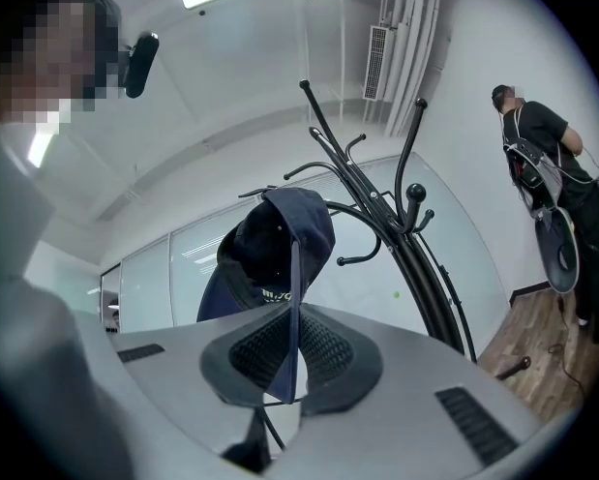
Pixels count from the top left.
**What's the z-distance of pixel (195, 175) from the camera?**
~1.50 m

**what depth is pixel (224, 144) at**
~1.61 m

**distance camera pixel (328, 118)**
~1.65 m

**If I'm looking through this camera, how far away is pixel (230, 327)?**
~0.07 m

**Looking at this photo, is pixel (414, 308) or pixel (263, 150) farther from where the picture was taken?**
Pixel (263, 150)

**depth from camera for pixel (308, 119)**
~1.59 m

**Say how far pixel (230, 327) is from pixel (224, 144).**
~2.24 m

